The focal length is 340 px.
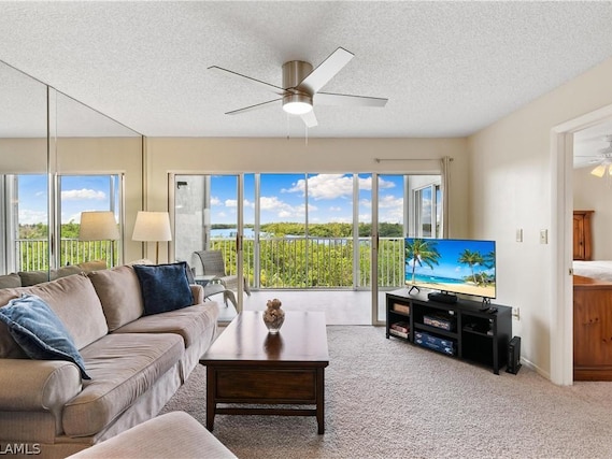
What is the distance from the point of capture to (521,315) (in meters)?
3.16

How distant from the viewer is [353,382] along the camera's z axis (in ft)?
8.77

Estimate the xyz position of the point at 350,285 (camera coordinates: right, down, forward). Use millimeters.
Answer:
(837, 1059, 6368)

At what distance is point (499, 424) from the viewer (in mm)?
2111

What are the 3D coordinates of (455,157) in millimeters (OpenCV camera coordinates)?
(1868, -898, 4192)

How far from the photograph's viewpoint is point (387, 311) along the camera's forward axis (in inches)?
148

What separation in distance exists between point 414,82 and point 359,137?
63.1 inches

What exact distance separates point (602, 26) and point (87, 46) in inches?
116

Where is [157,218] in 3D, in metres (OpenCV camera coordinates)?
(-1.68, -0.12, 3.84)

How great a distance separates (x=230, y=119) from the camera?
3482 mm

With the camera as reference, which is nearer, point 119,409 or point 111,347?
point 119,409

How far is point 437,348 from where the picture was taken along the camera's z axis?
10.8 feet

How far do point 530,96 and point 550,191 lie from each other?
83 centimetres

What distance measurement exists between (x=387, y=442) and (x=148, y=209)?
3677 mm

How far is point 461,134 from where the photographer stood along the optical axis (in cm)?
405

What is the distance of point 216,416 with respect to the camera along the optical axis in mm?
2198

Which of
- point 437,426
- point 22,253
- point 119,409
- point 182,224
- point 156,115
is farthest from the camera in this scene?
point 182,224

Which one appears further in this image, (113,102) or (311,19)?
(113,102)

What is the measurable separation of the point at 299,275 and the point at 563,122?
4659 mm

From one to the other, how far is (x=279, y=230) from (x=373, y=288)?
2.57 m

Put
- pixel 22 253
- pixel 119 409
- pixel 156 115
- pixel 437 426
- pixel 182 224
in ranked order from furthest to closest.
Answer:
pixel 182 224 → pixel 156 115 → pixel 22 253 → pixel 437 426 → pixel 119 409

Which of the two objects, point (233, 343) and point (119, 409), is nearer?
point (119, 409)

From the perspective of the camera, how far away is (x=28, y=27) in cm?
186
